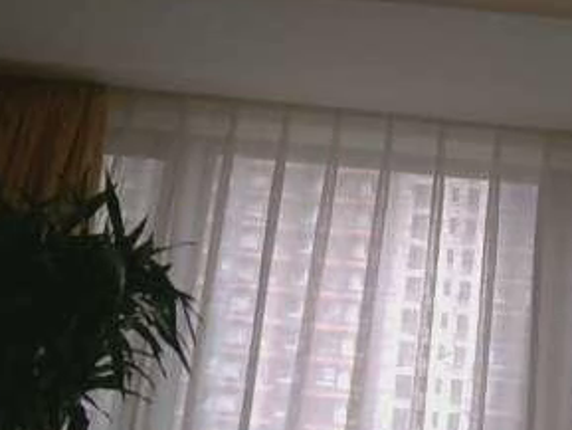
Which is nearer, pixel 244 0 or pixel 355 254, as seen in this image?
pixel 244 0

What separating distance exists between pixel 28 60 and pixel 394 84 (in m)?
1.209

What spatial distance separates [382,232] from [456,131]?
47.1cm

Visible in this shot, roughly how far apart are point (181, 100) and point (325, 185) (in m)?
0.630

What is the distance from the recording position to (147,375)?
2.671 meters

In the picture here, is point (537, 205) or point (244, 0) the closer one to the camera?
point (244, 0)

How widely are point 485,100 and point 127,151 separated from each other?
4.291 feet

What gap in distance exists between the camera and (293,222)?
2.798 metres

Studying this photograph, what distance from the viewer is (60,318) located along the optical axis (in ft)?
6.287

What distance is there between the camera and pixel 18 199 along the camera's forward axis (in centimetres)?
267.6

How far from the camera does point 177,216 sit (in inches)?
112.94

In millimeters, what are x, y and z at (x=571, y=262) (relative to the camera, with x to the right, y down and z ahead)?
(1002, 162, 2647)

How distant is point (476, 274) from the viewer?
2.663 metres

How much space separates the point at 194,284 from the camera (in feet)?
9.054

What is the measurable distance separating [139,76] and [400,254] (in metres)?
1.066

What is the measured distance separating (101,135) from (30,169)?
26.5 cm

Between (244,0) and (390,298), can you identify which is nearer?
(244,0)

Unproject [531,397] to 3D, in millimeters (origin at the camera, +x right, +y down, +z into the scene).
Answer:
(825, 609, 2502)

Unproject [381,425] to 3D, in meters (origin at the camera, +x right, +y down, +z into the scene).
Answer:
(0.316, 0.696, 2.522)

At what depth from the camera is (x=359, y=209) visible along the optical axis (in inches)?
109.79

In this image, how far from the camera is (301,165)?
9.412ft
